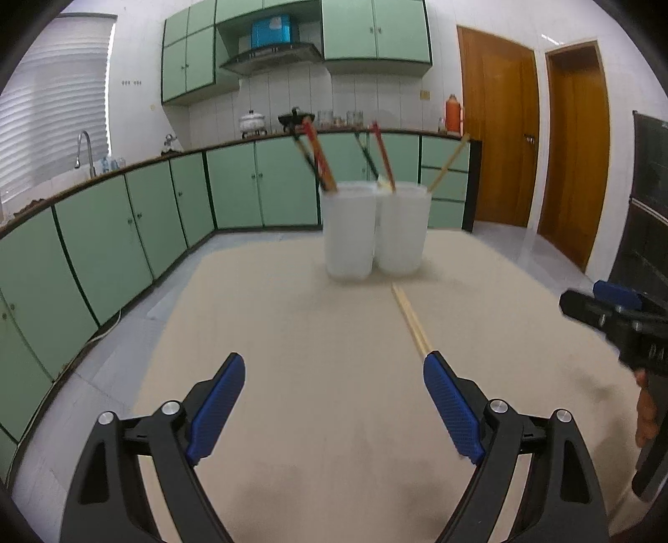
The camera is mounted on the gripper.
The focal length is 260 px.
The segment joining the beige table at pixel (317, 334) and the white two-cup holder at pixel (376, 230) has a length of 16.2 centimeters.
Comparing the beige table at pixel (317, 334) with the white two-cup holder at pixel (376, 230), the nearer to the camera is the beige table.
In camera coordinates, the spot at (327, 130) has a depth of 153.9 centimeters.
From the lens, the spot at (247, 280) is about 36.7 centimeters away.
